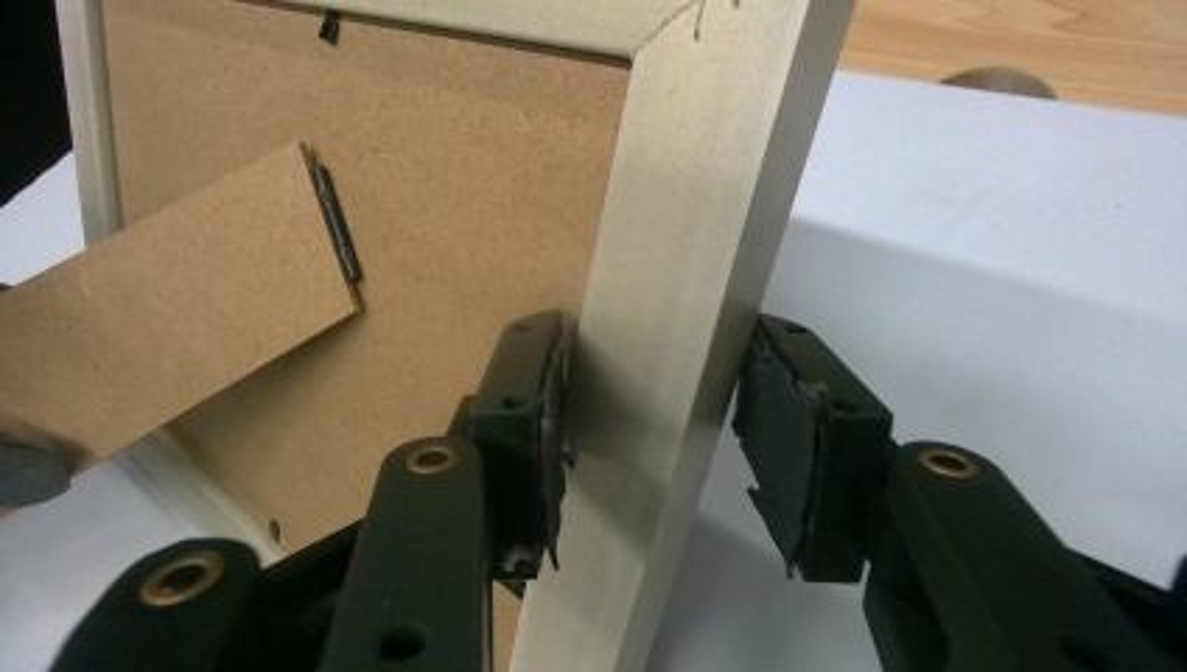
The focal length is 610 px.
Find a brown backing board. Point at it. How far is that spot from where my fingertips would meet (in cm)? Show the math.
Where the fingertips would meet: pixel (640, 370), depth ≈ 11.2 cm
Brown backing board: pixel (158, 315), depth ≈ 17.3 cm
Forward = object depth − fingertip depth = 17.3 − 11.2 = 6.1 cm
Right of the fingertips ≈ -13.3 cm
Down from the fingertips ≈ -1.2 cm
Total distance = √(forward² + right² + down²) = √(6.1² + (-13.3)² + (-1.2)²) = 14.7 cm
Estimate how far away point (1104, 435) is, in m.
0.168
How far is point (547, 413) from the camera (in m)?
0.081
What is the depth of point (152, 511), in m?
0.245
